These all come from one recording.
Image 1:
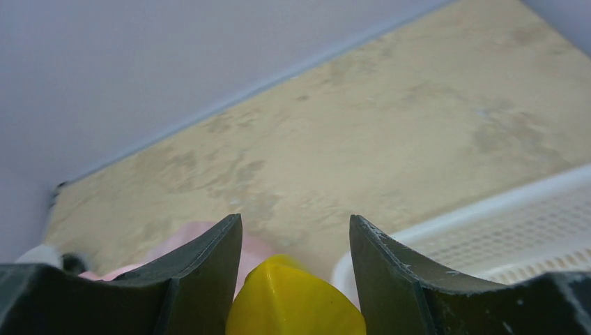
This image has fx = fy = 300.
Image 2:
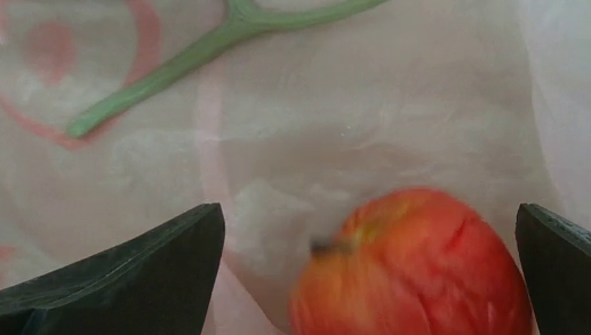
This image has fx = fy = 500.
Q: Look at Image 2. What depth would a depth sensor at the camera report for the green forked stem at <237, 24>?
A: around 17.3 centimetres
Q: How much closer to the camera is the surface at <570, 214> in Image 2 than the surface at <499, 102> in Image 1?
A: 26.3 centimetres
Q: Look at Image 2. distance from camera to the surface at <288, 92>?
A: around 17.3 centimetres
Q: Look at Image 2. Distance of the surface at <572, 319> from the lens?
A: around 10.4 centimetres
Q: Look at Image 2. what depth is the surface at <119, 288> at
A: around 9.6 centimetres
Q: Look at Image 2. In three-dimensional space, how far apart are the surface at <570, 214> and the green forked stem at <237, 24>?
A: around 13.5 centimetres
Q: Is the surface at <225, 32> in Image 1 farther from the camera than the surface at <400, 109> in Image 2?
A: yes
